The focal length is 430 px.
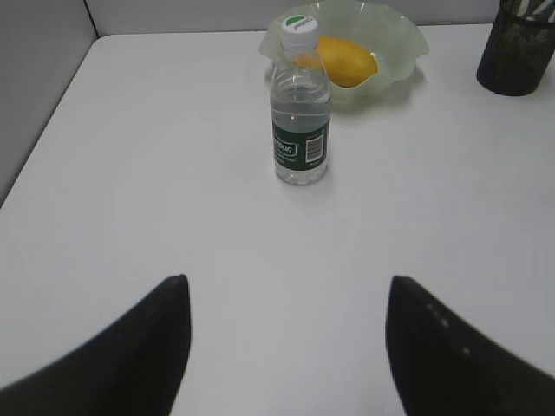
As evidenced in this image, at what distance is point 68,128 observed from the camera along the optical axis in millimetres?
550

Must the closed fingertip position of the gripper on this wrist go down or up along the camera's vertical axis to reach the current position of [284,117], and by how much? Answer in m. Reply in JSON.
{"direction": "up", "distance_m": 0.105}

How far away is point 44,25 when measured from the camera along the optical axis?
1.863 ft

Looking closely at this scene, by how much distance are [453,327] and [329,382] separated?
0.883ft

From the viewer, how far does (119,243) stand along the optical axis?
1.393 ft

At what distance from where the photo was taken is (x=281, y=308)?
14.64 inches

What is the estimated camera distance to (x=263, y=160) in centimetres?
49.7

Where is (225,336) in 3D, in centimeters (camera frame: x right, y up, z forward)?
(-4.3, -12.1, 35.7)

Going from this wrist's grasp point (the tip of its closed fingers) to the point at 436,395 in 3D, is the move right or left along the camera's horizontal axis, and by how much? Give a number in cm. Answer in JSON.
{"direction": "right", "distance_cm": 2.9}

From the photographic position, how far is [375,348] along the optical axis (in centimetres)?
34.6

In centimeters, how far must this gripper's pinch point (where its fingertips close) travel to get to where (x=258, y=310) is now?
26.2

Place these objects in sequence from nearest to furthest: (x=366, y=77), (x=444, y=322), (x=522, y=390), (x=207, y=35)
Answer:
(x=522, y=390) → (x=444, y=322) → (x=366, y=77) → (x=207, y=35)

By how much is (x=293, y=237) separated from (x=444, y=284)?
144mm

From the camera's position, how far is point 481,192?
452mm

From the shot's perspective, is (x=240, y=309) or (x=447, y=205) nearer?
(x=240, y=309)

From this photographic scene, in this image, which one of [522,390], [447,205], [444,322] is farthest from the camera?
[447,205]

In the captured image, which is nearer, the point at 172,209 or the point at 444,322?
the point at 444,322

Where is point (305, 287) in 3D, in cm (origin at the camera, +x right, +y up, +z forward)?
(2.5, -8.7, 38.5)

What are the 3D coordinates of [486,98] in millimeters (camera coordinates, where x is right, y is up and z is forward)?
(271, 121, 560)

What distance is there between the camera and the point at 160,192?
1.538 ft

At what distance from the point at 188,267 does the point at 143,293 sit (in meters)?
0.04

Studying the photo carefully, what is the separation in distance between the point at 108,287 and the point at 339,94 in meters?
0.34

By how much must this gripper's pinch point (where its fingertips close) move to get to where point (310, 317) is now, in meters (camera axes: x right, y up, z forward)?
(0.025, -0.073, 0.246)

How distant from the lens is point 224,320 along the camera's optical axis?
0.37m

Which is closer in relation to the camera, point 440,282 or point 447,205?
point 440,282

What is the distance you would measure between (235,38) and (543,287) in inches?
21.41

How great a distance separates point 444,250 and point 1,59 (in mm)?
516
